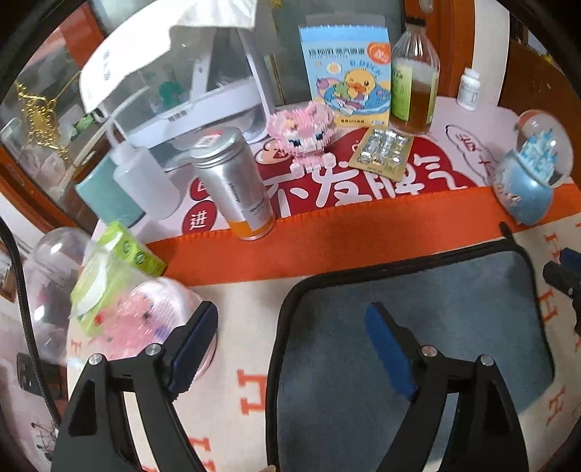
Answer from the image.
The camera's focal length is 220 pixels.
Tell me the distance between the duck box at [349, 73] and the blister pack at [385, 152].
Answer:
5.0 in
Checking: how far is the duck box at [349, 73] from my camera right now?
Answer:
9.3 in
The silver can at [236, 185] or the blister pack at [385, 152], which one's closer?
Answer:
The silver can
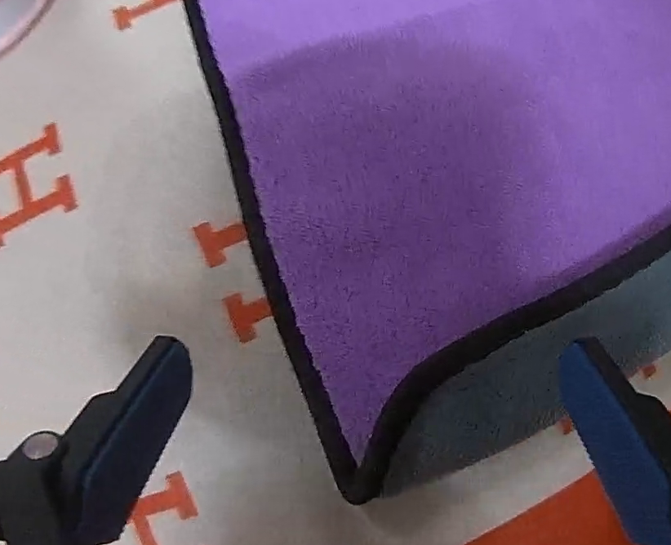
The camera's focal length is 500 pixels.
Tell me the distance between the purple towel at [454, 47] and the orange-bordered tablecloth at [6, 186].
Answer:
7.9 in
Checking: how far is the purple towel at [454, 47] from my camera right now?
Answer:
7.3 in
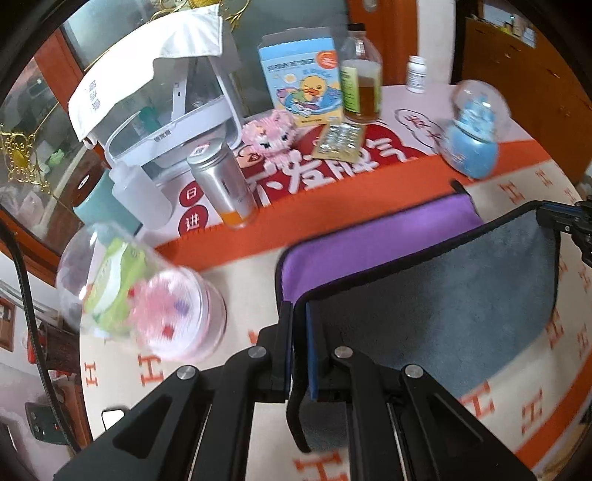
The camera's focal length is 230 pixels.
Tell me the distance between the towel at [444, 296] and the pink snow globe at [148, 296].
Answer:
8.9 in
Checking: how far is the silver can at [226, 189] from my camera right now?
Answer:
9.5 in
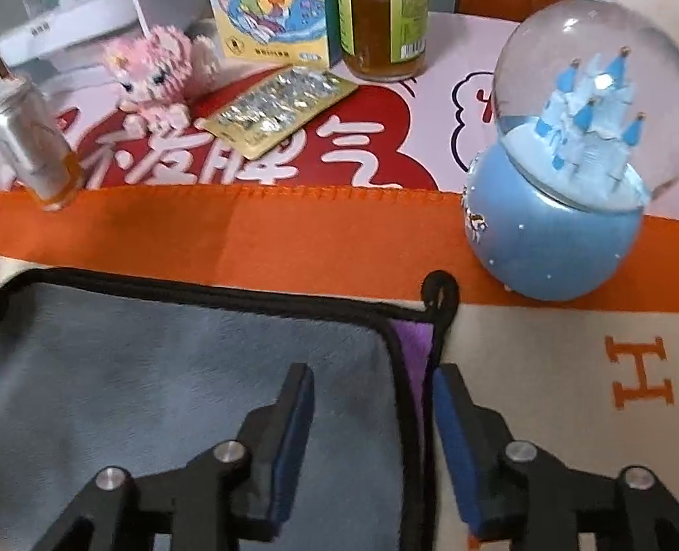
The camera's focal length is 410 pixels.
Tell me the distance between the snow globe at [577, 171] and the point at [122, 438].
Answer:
10.2 in
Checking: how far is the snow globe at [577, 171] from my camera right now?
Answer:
6.0 in
